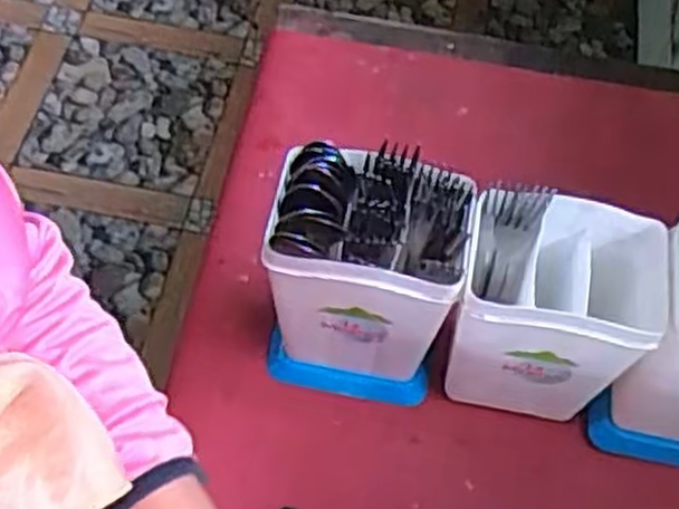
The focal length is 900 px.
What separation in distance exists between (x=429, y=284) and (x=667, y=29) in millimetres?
1506

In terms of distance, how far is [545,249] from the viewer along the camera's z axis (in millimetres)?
604

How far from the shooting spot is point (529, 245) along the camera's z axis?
1.943ft

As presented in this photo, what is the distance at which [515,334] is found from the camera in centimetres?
54.7

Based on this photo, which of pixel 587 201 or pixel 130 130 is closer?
pixel 587 201

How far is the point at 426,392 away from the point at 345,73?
0.330m

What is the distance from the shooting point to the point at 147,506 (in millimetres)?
356

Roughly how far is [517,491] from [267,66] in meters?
0.445

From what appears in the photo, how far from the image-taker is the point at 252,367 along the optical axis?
676 millimetres

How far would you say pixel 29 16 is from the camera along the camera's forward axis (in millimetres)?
1785

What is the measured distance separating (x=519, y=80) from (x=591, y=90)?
0.216 ft

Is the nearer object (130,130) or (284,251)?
(284,251)

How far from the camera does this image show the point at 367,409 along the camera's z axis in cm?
66.1

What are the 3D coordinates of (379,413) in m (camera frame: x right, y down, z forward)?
(0.029, 0.117, 0.659)

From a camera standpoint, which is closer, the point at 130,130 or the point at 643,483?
the point at 643,483

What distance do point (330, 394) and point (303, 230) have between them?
0.589ft

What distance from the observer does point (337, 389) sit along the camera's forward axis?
66.0 centimetres

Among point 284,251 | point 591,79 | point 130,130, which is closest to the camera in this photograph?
point 284,251

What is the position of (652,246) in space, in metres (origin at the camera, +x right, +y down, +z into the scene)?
(0.204, -0.005, 0.581)

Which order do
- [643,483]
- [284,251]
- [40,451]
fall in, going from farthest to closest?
[643,483], [284,251], [40,451]

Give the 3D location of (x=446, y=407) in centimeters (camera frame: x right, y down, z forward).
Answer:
(7.9, 11.4, 66.2)

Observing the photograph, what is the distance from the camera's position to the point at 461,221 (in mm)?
544

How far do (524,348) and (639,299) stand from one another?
0.110 meters
